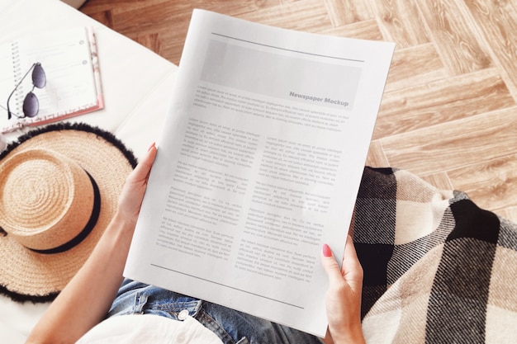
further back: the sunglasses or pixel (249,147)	the sunglasses
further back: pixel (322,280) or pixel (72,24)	pixel (72,24)
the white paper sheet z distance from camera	95 cm
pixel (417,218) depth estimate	105 cm
